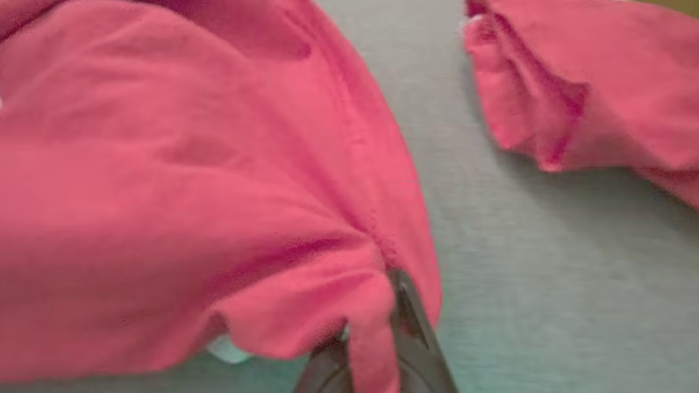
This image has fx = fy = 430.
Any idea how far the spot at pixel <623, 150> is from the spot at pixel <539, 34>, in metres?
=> Around 0.062 m, point to point.
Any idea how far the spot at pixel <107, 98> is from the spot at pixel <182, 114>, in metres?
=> Around 0.017 m, point to point.
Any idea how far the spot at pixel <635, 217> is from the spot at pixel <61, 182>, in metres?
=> Around 0.196 m, point to point.
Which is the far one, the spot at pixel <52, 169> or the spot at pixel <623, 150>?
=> It would be the spot at pixel <623, 150>.
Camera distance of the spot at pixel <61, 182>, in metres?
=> Roughly 0.094 m.
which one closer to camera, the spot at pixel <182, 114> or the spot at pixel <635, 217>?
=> That would be the spot at pixel <182, 114>.
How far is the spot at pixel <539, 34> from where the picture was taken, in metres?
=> It's about 0.180 m away.
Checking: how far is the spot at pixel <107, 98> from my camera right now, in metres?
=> I'd estimate 0.106 m.
